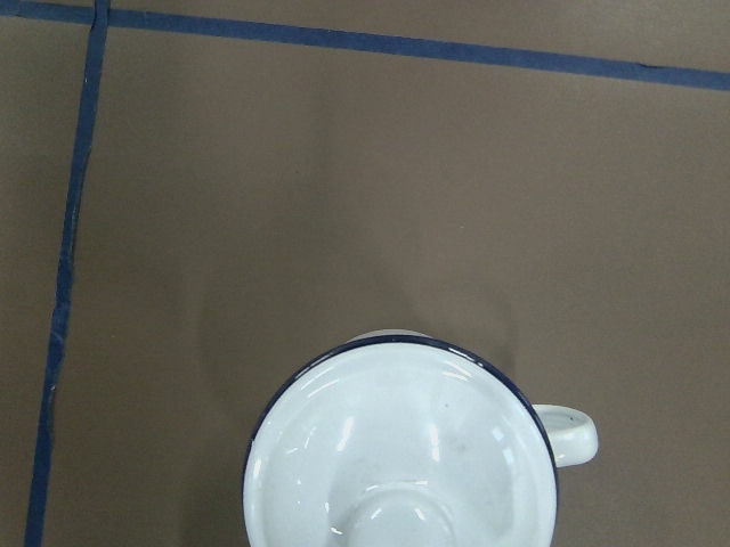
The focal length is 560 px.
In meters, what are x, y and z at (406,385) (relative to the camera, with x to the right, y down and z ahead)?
(-0.002, 0.037, 0.186)

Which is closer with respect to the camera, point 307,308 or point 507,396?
point 507,396

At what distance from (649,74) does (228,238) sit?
9.22 inches

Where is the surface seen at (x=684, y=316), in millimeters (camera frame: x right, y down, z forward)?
(140, 22, 285)

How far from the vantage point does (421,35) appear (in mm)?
290

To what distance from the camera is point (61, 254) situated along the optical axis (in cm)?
29.2

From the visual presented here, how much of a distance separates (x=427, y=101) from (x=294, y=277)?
0.114m

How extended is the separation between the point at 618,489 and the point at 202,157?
0.275 meters

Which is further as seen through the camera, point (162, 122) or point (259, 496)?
point (162, 122)

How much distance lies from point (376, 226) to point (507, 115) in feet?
0.290

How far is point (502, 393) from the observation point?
18.9 cm

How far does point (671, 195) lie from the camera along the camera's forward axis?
0.939 feet

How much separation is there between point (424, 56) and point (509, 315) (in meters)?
0.141

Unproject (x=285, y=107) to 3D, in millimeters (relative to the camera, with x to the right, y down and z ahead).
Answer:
(-66, -87, 290)

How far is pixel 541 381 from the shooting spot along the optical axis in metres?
0.286

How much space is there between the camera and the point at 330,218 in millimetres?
289

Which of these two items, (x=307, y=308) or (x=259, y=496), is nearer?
(x=259, y=496)

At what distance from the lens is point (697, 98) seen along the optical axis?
28.7 cm

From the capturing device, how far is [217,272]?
0.951 ft

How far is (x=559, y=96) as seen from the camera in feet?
0.945

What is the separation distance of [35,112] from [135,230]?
0.275 feet
